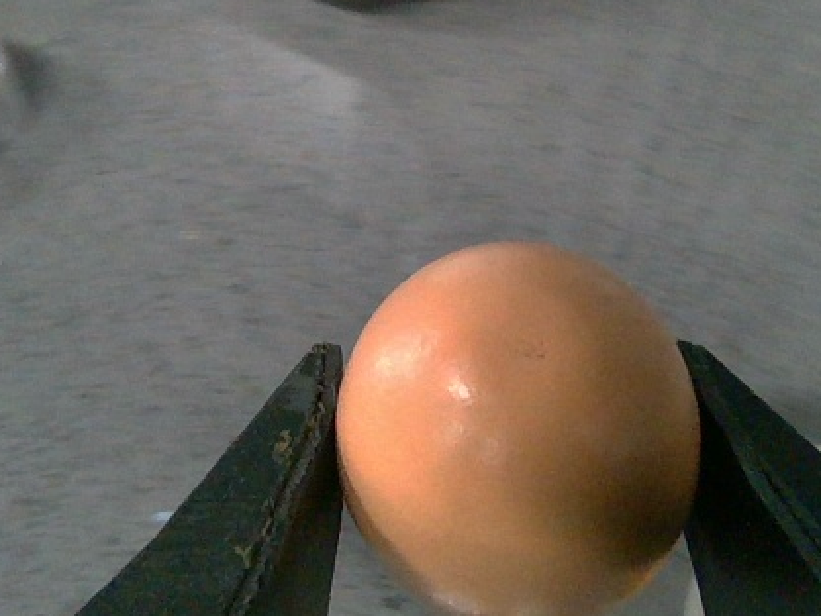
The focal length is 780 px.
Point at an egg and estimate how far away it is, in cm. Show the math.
Position in the image: (518, 414)
Opposite edges: (338, 437), (698, 437)
Size in the image = 698 − 338 = 360 px
Physical size ≈ 3.8 cm
Depth = focal length × physical size / size in the image = 780 × 3.8 / 360 = 8.2 cm
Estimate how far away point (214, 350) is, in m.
0.26
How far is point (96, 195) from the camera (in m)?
0.30
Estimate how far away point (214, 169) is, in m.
0.31
